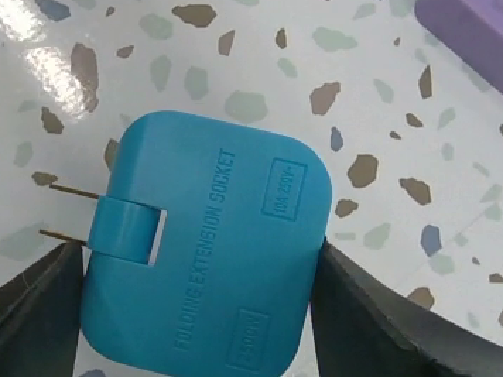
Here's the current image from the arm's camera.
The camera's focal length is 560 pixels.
10 cm of clearance, enough for the blue plug? Format: JSON
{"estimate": true}
Estimate how far from the lens the blue plug is. Measure in cm. Format: JSON
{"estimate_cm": 13.4}
Distance of the purple power strip at (496, 6) relative to the blue plug at (208, 309), in cm? Format: JSON
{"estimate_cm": 22.5}
Please tell me the depth of the purple power strip as seen from the camera. Measure in cm. Format: JSON
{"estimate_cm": 26.5}
